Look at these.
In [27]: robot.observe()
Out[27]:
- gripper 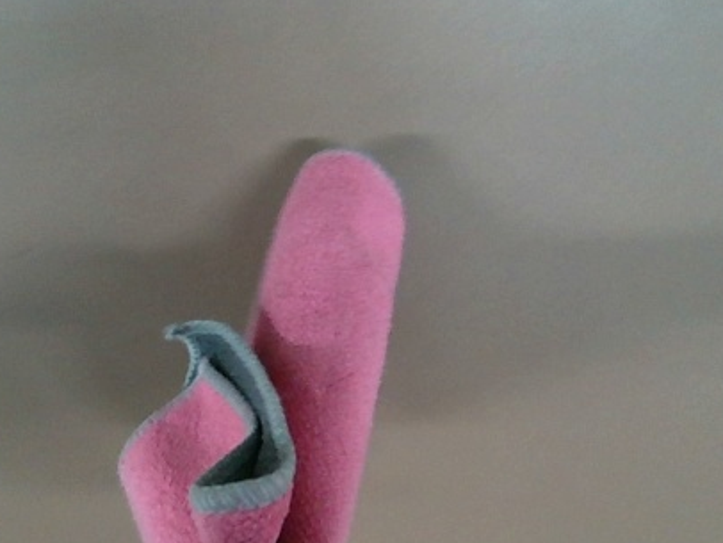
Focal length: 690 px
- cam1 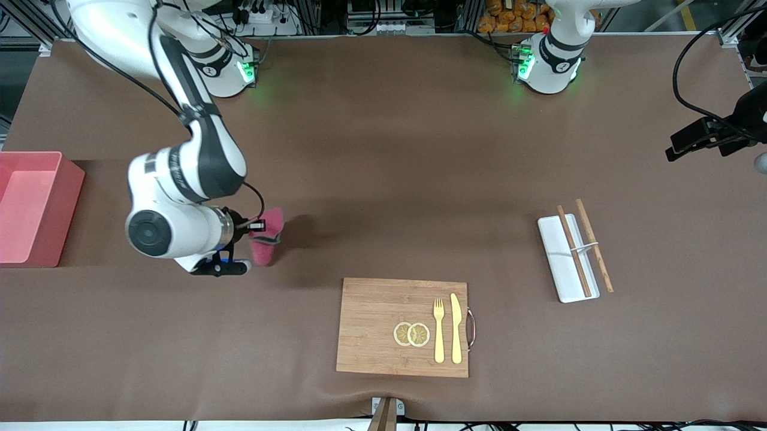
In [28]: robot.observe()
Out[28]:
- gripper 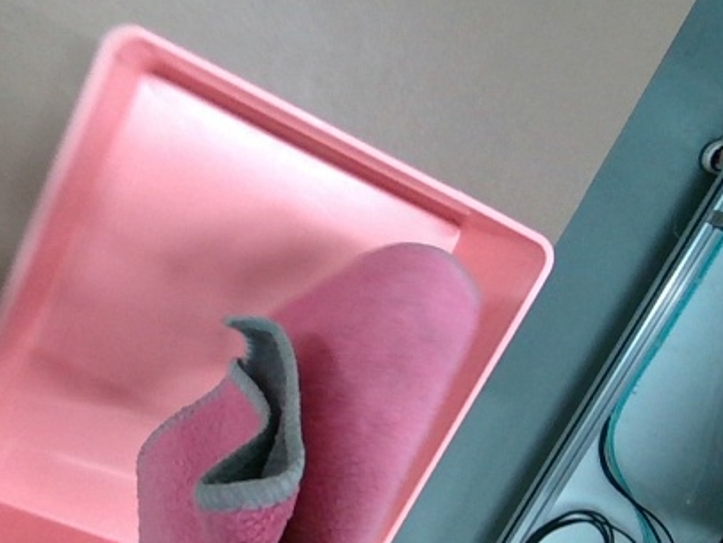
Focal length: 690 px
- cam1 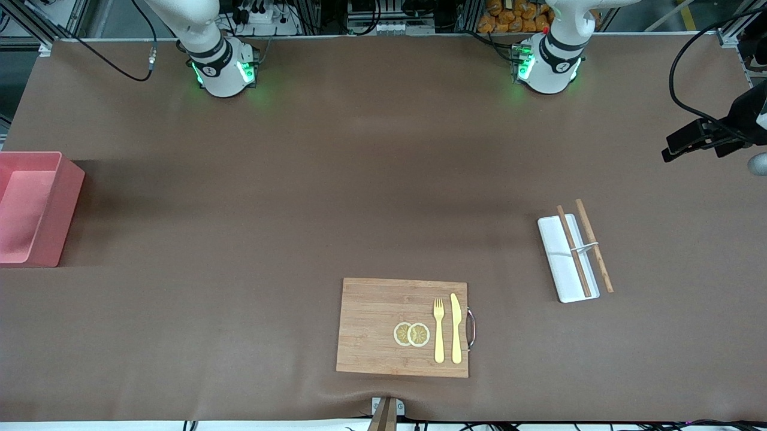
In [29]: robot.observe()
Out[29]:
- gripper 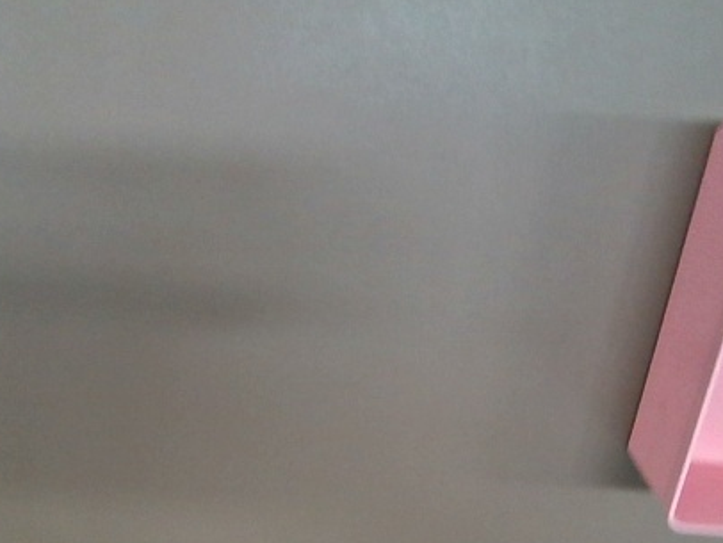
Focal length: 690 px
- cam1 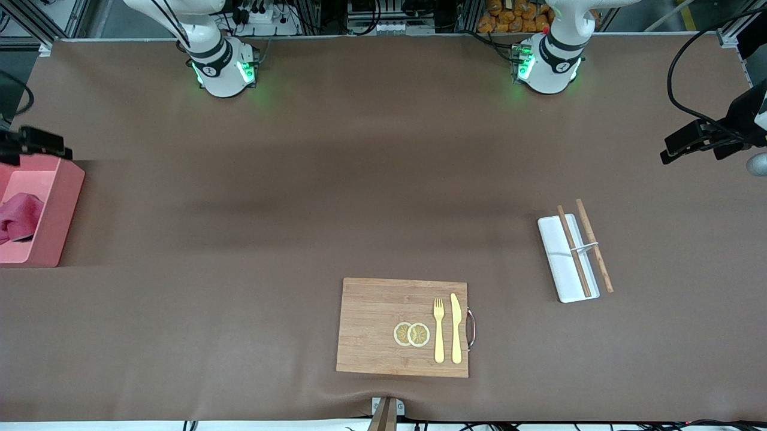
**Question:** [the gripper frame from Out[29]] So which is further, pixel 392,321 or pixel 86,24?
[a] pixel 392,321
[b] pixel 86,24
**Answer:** [a]

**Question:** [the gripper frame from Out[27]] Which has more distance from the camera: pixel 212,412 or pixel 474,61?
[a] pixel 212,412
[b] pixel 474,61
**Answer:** [b]

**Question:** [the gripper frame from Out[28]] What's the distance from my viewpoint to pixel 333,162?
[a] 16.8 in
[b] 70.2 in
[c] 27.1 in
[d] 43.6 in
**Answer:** [a]

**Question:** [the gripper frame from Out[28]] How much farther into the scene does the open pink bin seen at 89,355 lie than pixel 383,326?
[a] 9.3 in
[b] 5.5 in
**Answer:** [a]

